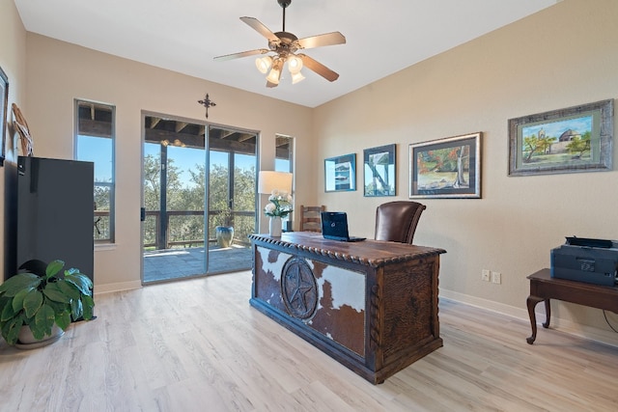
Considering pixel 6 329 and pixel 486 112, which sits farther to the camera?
pixel 486 112

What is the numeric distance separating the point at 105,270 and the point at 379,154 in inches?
152

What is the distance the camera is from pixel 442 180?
11.0 feet

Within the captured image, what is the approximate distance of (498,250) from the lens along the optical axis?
290 cm

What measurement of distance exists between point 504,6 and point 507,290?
2.67m

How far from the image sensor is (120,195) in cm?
358

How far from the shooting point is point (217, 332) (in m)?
2.41

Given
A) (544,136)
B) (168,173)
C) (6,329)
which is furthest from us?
(168,173)

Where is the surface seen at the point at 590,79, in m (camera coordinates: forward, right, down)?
(2.37, 2.34, -1.05)

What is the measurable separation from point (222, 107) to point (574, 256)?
439cm

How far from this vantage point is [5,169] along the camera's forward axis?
243 centimetres

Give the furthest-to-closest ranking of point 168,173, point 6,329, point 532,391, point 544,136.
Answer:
1. point 168,173
2. point 544,136
3. point 6,329
4. point 532,391

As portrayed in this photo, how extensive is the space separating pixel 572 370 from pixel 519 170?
170 cm

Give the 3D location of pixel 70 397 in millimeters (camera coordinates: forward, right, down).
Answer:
(1595, -1337, 1069)

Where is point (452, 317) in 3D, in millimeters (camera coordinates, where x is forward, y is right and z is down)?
(2775, 1396, 1090)

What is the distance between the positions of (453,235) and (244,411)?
2772mm

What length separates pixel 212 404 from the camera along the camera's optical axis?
155cm

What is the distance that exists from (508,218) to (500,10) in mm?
1949

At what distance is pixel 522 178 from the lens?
2738 mm

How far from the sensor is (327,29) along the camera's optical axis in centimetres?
295

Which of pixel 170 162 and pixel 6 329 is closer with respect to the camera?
pixel 6 329

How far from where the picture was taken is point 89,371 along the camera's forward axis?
6.01 ft

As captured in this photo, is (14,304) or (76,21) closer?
(14,304)
